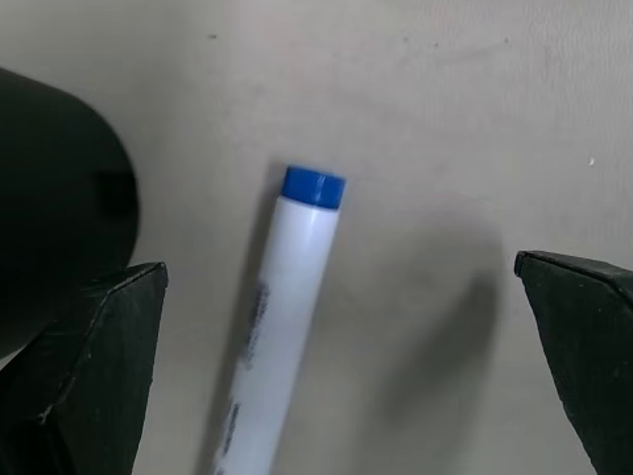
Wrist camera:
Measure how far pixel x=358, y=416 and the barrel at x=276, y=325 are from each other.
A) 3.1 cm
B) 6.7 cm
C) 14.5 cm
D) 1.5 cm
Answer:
A) 3.1 cm
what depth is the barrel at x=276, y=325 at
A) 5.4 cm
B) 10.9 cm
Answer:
B) 10.9 cm
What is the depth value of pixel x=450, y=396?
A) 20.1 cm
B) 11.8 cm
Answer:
B) 11.8 cm
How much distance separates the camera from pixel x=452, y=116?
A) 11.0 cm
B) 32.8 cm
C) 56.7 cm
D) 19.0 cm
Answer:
A) 11.0 cm
